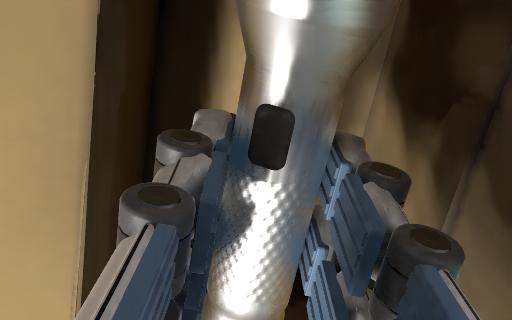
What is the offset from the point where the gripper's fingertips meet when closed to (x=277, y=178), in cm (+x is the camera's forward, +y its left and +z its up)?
(-1.2, -0.2, 1.1)

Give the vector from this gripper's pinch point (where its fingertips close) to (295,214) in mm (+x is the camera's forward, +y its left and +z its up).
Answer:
(-5, -8, 0)

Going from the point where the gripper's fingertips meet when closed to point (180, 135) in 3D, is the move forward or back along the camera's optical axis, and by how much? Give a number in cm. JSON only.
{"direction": "back", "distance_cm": 2.2}

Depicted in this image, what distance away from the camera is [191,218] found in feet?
0.31

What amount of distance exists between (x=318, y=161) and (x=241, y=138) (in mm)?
23

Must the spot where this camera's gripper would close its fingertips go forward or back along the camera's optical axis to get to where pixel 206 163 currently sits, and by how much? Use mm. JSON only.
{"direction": "back", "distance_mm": 33}

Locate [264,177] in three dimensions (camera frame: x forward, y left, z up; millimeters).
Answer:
(136, -2, -5)

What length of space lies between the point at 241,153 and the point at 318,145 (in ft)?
0.07

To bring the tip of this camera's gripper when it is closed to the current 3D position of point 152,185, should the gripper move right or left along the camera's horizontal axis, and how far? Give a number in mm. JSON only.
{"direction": "left", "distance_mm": 25}

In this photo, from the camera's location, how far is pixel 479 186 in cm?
13.9

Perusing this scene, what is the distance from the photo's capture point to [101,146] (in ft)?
0.53

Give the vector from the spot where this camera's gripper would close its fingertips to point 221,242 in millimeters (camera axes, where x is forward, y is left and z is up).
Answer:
(7, 15, -10)

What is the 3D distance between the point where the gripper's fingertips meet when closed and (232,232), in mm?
13

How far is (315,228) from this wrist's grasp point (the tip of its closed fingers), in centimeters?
1.7

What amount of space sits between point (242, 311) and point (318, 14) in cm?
9.8

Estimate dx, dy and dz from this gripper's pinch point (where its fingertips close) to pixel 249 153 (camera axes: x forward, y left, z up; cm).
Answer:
(-1.6, 0.6, 1.8)

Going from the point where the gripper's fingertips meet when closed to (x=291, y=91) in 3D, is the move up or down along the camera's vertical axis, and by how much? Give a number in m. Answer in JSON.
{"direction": "up", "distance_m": 0.034}

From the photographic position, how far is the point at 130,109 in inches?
8.14

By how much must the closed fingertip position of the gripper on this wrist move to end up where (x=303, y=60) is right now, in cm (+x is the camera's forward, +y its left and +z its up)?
(-2.9, -0.8, 4.1)

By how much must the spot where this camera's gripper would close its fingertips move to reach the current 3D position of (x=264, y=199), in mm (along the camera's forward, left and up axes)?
(-9, 2, 5)
